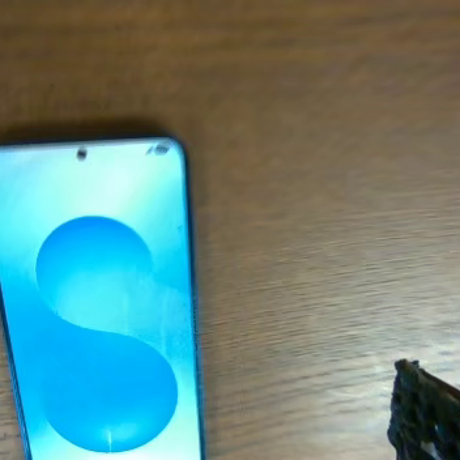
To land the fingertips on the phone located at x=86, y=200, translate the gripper 0.04 metres to the left, 0.02 metres up and 0.07 metres forward.
